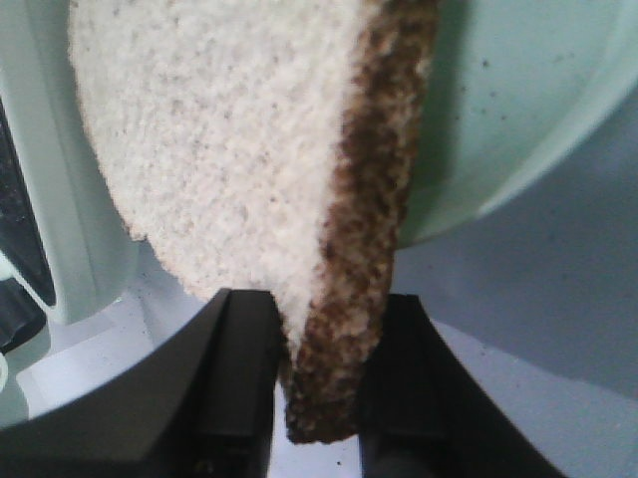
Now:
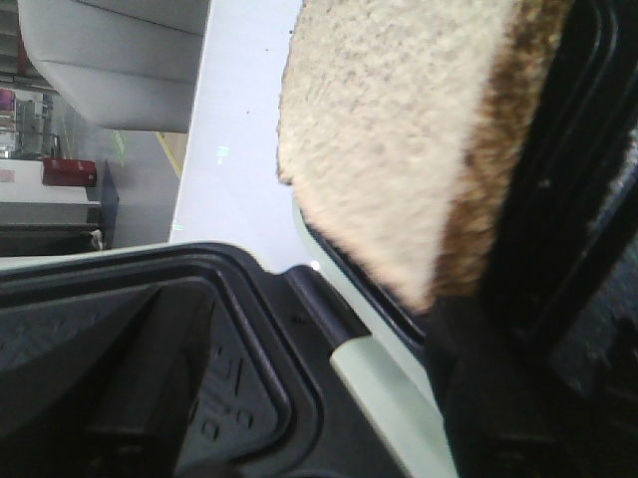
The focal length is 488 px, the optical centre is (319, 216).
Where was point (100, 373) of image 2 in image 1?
on the gripper
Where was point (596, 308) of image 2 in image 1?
out of view
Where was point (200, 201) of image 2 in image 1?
out of view
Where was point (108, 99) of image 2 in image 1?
out of view
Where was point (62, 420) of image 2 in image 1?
on the gripper
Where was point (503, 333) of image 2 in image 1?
on the gripper
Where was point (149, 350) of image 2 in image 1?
on the gripper
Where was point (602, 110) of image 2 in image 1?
out of view
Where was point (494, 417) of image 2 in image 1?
on the gripper
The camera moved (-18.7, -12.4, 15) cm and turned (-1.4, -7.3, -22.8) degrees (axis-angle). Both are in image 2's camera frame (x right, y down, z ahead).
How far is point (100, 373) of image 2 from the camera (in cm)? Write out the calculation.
Match in image 1: it moves with the camera, so can't triangulate
Depth ≈ 8.0 cm
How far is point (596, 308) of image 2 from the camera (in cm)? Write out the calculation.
Match in image 1: out of view, so can't triangulate
Depth ≈ 12.7 cm
